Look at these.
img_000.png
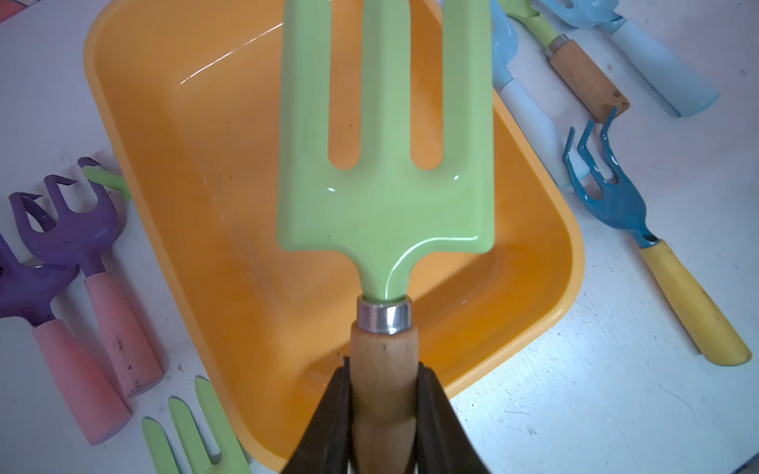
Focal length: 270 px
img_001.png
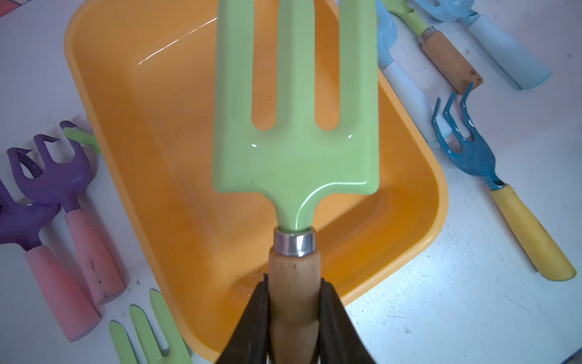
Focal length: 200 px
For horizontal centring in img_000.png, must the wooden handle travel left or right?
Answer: left
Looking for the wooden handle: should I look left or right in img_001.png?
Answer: right
